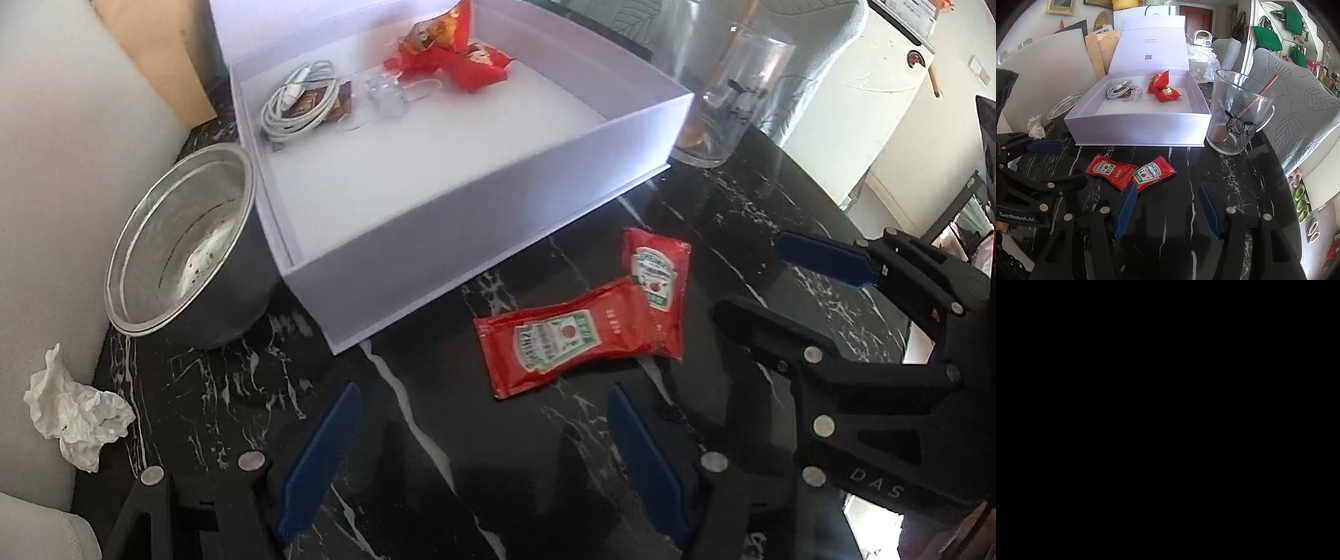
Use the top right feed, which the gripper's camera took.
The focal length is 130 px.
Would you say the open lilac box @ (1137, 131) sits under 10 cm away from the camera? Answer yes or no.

no

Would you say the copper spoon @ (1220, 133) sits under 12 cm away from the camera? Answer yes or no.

no

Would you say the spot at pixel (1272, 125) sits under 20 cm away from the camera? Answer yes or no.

no

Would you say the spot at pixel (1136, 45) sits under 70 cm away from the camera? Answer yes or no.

yes

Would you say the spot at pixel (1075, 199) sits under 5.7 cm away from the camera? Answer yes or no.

no

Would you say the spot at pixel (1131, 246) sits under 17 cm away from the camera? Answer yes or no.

yes

